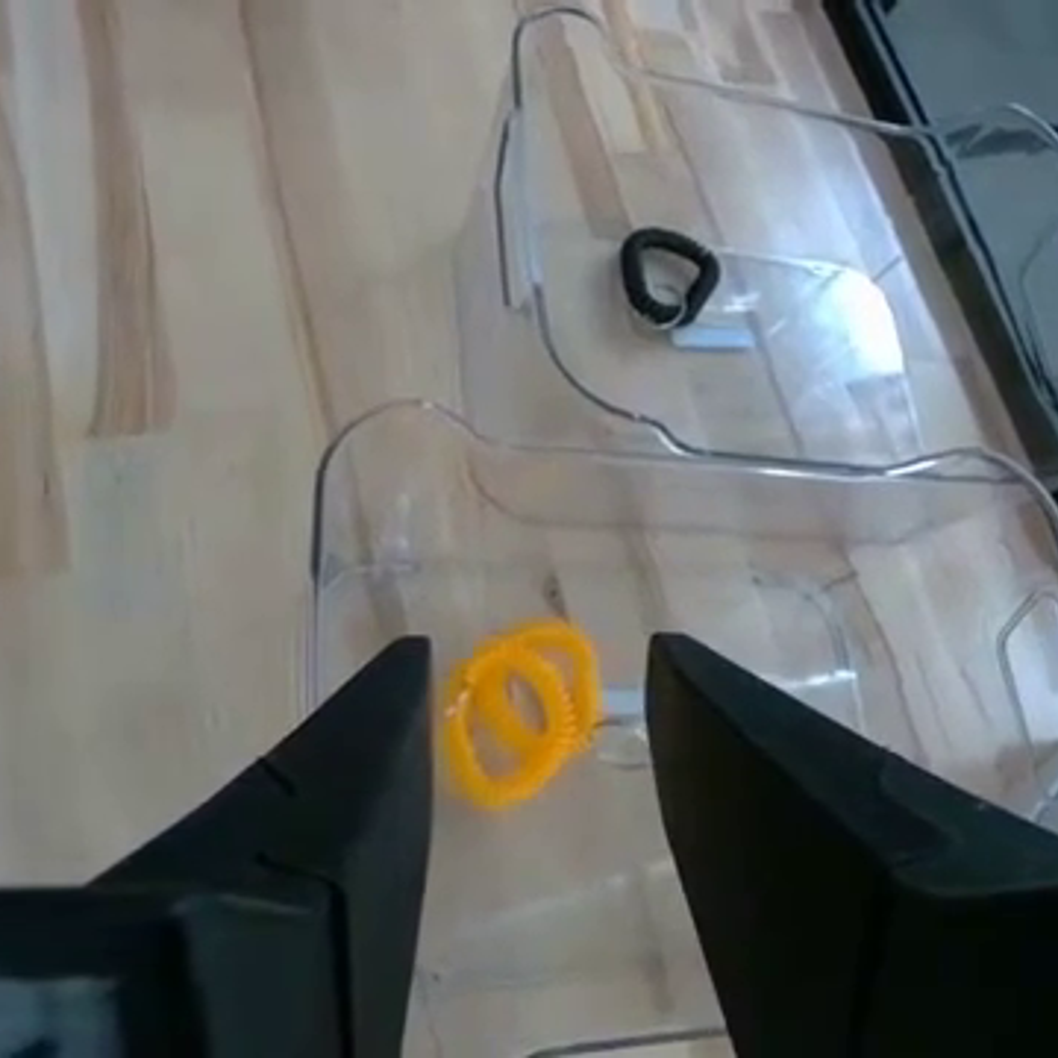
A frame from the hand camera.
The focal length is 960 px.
[request] How wide should I open the fingers to get around the orange spring keychain seen at <521, 656>? Use a full sentence.
[reply] To grasp the orange spring keychain seen at <521, 656>, the gripper must open about 1.9 in.
[request] Check which of the orange spring keychain seen at <521, 656> and the black keychain seen at <653, 239> is farther from the camera. Use a full sentence.
[reply] In this photo, of the orange spring keychain seen at <521, 656> and the black keychain seen at <653, 239>, the more distant one is the black keychain.
[request] What's the biggest dimension of the orange spring keychain seen at <521, 656>? Use a full sentence.
[reply] The true length of the orange spring keychain seen at <521, 656>, not its pixel size, is 2.8 in.
